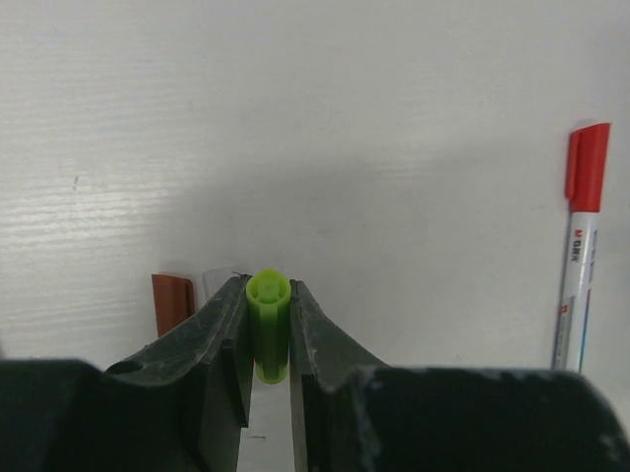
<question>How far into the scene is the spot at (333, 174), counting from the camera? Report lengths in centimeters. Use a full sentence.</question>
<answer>In this image, the depth of the spot at (333, 174) is roughly 17.7 cm.</answer>
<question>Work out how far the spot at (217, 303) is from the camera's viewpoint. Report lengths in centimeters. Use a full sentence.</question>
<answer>Measured from the camera, the spot at (217, 303) is 11.1 cm away.</answer>
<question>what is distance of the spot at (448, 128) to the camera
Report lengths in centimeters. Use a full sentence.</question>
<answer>The range from the camera to the spot at (448, 128) is 19.1 cm.</answer>
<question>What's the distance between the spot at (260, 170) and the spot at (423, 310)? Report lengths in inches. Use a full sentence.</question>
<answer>The actual distance between the spot at (260, 170) and the spot at (423, 310) is close to 3.7 in.</answer>
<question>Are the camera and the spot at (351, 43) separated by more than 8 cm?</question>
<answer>yes</answer>
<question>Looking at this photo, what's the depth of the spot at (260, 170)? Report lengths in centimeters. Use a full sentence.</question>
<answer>The spot at (260, 170) has a depth from the camera of 16.8 cm.</answer>
